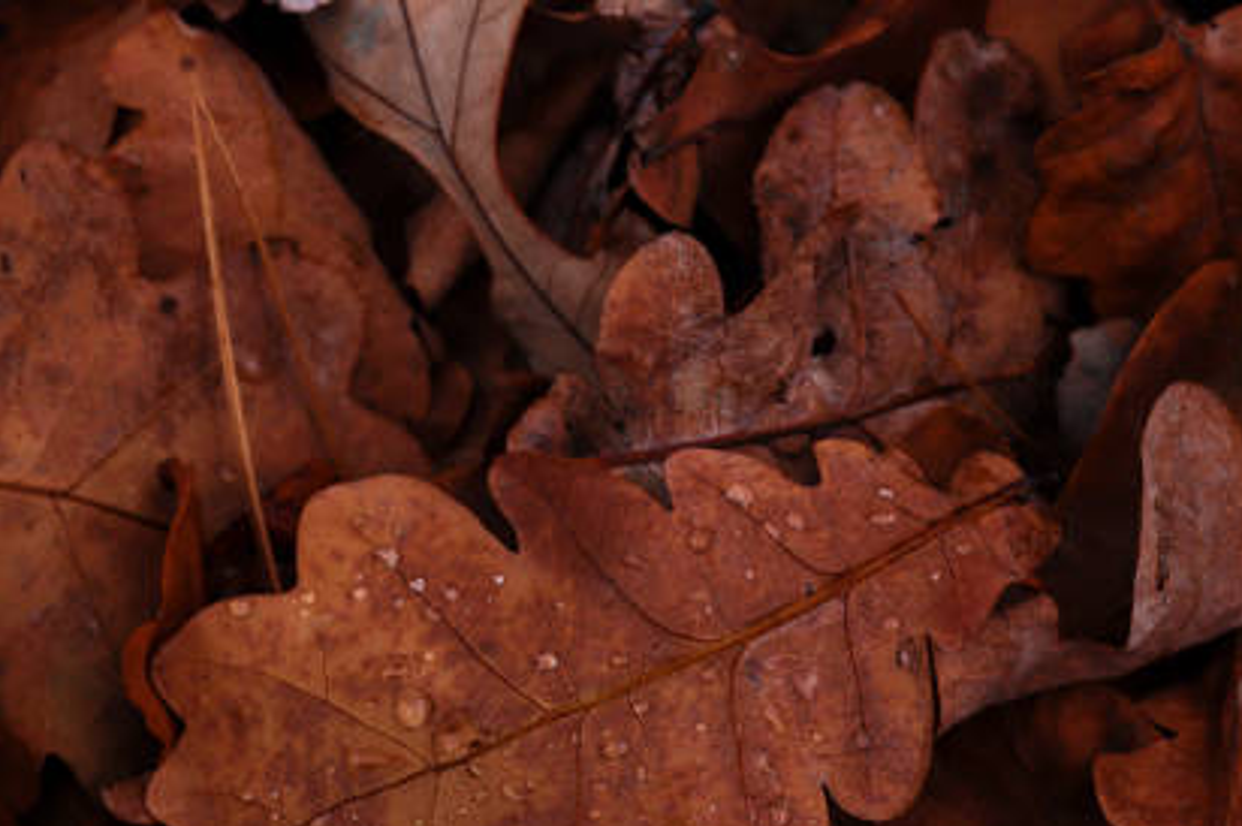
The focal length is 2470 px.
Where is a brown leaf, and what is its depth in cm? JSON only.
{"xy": [559, 725], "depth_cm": 25.8}
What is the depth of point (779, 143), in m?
0.286
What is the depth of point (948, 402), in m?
0.284
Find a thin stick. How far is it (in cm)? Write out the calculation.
Location: (227, 339)
Edge pixels: (191, 85), (275, 592)
Span in pixels = √((275 − 191)² + (592 − 85)²) = 514 px
Physical span ≈ 5.8 cm
Depth = focal length × physical span ÷ span in pixels = 2470 × 5.8 ÷ 514 = 27.9 cm
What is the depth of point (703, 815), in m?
0.259
